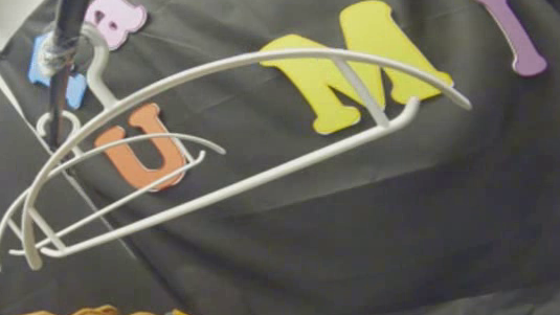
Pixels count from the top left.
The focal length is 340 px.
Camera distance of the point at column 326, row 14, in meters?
In this image, the depth of the point at column 326, row 14 is roughly 0.776 meters.
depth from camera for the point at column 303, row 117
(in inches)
In camera coordinates, the point at column 303, row 117 has a depth of 35.2 inches.
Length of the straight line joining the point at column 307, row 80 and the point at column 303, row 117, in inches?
Going straight from the point at column 307, row 80 to the point at column 303, row 117 covers 4.3 inches.
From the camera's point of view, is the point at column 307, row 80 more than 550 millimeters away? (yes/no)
yes
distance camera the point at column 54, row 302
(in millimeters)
The range from the camera to the point at column 54, row 302 is 847 millimeters.
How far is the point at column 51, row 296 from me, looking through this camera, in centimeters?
Looking through the camera, the point at column 51, row 296 is about 85.0 centimeters away.
